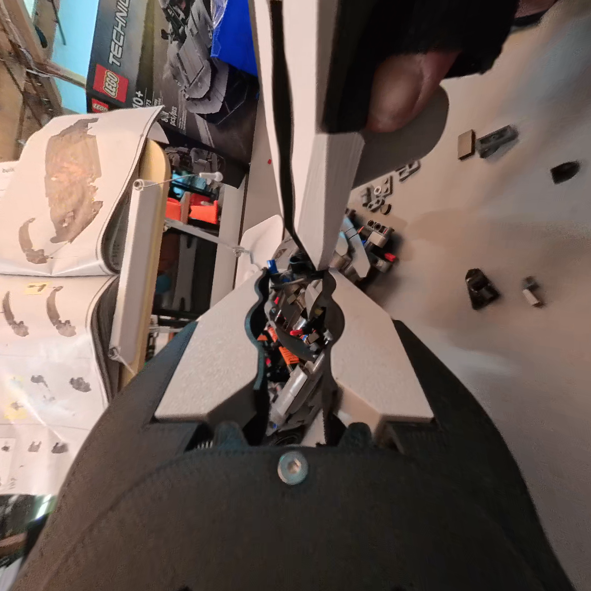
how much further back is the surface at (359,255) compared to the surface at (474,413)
11.7 centimetres

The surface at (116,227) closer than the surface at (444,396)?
no

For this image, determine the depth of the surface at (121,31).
38.2 centimetres

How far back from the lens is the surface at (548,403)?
11.5 centimetres

